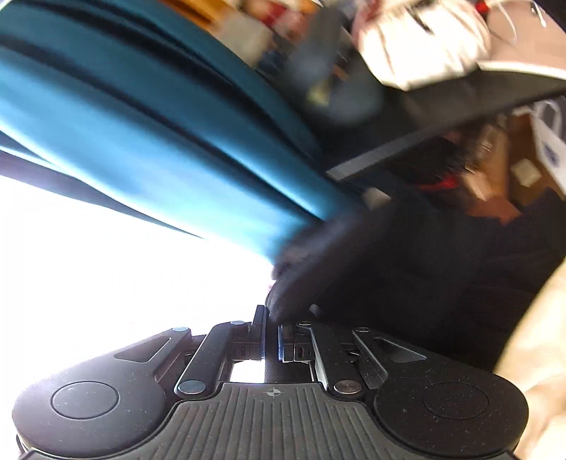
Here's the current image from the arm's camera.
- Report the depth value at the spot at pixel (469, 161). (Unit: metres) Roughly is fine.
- 0.49 metres
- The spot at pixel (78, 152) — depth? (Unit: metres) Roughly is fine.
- 0.24 metres
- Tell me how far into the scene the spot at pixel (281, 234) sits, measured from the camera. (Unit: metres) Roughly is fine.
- 0.47 metres
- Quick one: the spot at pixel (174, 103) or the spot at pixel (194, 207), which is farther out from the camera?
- the spot at pixel (194, 207)
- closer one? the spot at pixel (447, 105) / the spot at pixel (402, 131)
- the spot at pixel (447, 105)
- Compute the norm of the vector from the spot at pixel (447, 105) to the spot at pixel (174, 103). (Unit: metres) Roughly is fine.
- 0.35 metres
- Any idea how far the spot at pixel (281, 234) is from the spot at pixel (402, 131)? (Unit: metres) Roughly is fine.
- 0.27 metres
